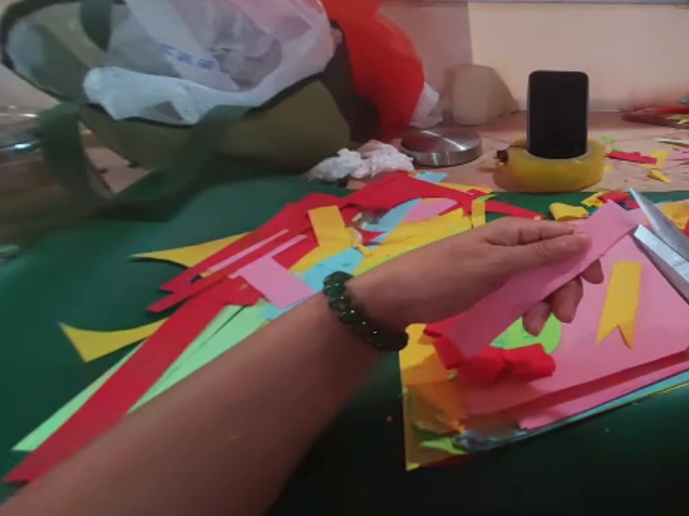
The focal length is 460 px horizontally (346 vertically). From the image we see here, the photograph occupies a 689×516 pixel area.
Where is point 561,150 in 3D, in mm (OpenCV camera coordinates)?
(228, -154, 498)

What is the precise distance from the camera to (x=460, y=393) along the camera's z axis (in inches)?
12.28

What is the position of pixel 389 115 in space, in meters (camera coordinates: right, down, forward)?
(0.043, -0.268, 0.701)

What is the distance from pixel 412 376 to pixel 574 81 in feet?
1.405

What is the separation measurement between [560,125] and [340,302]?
1.268 feet

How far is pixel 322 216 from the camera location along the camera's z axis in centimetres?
53.1

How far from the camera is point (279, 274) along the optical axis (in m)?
0.469

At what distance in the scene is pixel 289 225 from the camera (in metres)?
0.524

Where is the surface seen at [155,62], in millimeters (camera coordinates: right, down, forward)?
(-187, -264, 558)

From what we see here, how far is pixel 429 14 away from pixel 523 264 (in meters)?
0.607

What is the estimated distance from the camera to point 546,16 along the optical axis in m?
0.794

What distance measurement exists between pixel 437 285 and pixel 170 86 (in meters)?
0.385

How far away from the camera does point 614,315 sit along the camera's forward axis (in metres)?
0.324

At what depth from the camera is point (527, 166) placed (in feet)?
1.675

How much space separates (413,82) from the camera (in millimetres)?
622

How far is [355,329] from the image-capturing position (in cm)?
26.9
